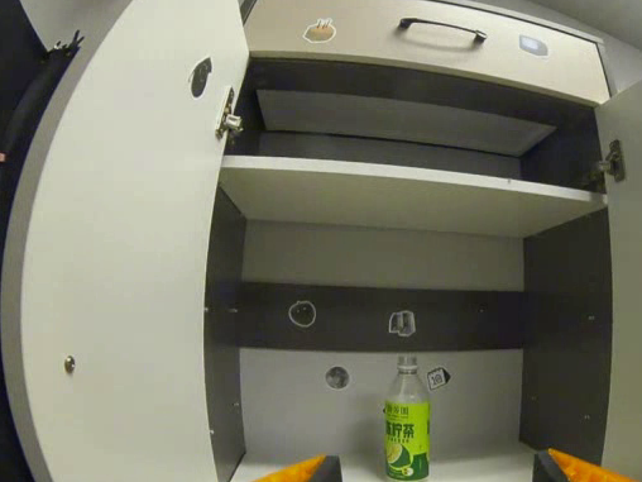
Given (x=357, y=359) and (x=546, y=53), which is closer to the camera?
(x=546, y=53)

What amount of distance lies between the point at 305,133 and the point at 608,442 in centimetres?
72.7

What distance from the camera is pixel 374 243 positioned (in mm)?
672

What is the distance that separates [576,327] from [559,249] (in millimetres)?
146

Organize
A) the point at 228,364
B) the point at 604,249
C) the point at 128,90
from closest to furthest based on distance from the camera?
the point at 128,90 → the point at 604,249 → the point at 228,364

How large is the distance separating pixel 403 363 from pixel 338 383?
171 mm

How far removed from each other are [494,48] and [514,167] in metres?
0.31

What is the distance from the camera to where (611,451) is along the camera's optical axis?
1.083 feet

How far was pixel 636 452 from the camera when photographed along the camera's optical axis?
0.943 feet

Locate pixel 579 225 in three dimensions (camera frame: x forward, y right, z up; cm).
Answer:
(49.0, 36.3, 3.0)

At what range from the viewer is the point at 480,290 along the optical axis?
65.2cm

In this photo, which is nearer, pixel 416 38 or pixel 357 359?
pixel 416 38

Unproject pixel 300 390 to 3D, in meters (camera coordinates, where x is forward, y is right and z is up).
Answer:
(0.626, -0.045, -0.273)

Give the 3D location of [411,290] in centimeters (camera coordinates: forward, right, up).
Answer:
(65.4, 14.9, -9.3)

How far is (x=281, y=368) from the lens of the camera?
24.91 inches

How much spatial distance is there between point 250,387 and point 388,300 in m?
0.28

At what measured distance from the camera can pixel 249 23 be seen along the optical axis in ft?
1.54

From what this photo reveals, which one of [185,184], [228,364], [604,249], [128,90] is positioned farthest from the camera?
[228,364]

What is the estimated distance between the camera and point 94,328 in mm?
201

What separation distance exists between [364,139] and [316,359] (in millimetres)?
440

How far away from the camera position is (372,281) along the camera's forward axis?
658 mm

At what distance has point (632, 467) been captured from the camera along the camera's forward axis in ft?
0.93

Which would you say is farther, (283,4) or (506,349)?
(506,349)
